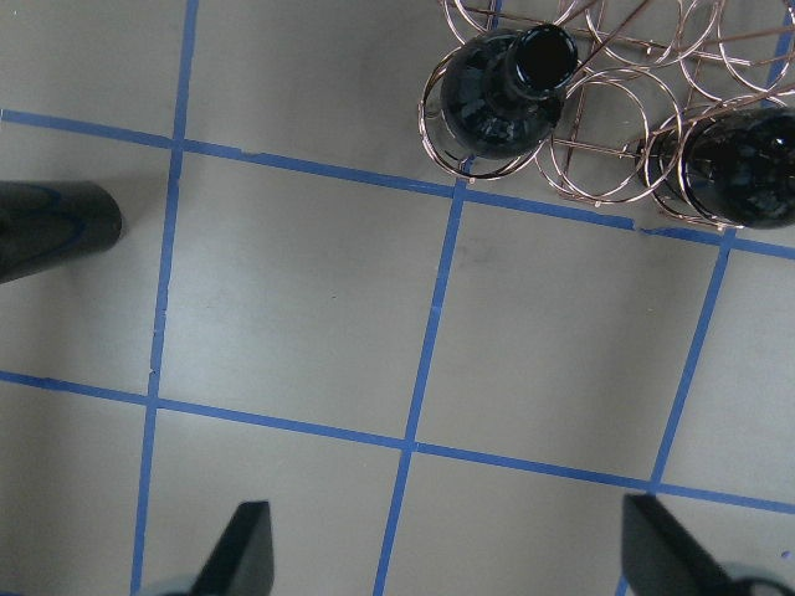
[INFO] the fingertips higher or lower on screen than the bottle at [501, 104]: lower
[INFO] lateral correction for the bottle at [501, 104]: right
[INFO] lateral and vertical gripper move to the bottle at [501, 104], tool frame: right 4 cm, up 15 cm
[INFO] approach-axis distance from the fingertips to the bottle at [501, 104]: 15 cm
